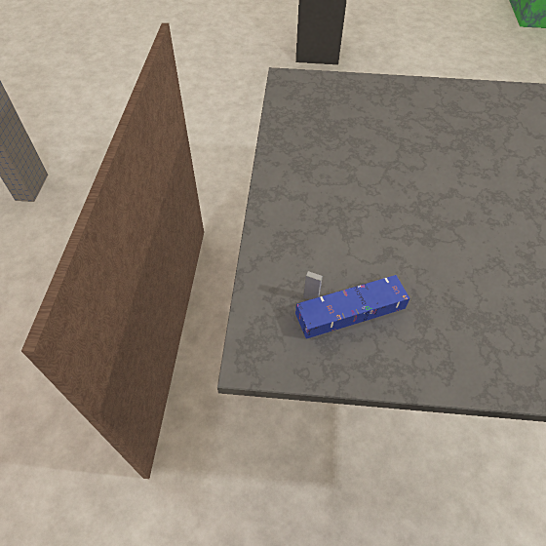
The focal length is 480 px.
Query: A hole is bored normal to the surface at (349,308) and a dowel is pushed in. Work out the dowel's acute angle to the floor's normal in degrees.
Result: 0°
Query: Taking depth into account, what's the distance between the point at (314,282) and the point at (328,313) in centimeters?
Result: 6.2 cm
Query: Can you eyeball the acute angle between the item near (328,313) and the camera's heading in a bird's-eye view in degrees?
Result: 70°
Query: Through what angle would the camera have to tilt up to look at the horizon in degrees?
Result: 55°
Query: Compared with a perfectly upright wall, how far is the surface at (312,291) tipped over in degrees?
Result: 0°
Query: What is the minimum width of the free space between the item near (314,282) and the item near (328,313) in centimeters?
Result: 1.0 cm
